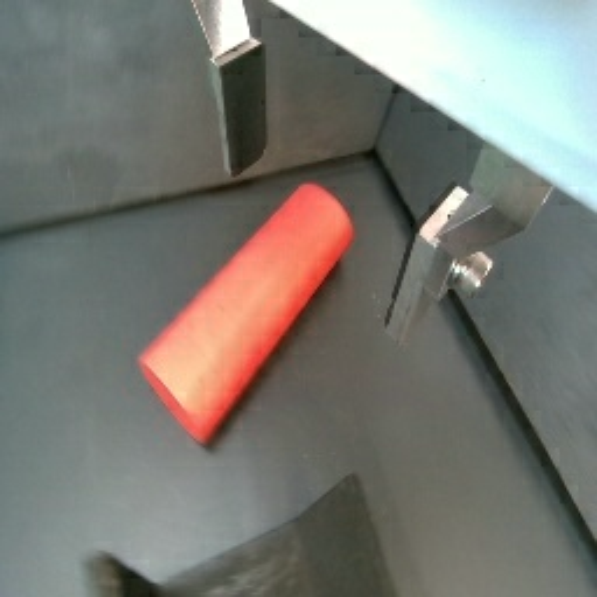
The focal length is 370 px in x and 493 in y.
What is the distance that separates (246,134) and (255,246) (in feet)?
0.29

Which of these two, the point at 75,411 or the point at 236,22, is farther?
the point at 75,411

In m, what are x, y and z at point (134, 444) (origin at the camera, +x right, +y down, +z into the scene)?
(-0.091, 0.062, 0.210)

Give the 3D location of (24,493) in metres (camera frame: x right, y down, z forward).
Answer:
(-0.144, 0.078, 0.195)

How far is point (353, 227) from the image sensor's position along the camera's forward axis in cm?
30.1

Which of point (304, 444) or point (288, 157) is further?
point (288, 157)

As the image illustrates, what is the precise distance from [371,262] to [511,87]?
224 mm

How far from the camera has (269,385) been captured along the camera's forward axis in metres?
0.23

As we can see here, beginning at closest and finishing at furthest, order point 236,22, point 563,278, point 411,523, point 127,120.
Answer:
point 236,22 → point 411,523 → point 563,278 → point 127,120

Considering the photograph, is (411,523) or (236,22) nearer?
(236,22)

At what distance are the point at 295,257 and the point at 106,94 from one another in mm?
175

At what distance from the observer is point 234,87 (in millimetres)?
143

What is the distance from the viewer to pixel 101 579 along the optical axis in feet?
0.39

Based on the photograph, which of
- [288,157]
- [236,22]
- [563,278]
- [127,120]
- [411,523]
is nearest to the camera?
[236,22]

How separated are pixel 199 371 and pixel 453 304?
187mm

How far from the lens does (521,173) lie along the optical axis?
90mm

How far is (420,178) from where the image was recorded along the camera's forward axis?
0.980ft

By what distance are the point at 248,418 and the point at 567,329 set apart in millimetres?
195

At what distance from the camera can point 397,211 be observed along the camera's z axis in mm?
312

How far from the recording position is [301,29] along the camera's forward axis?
0.990 ft

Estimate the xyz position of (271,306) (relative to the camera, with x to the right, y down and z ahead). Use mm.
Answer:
(-12, 3, 222)

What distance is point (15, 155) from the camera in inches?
10.37

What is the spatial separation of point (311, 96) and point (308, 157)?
0.04 m
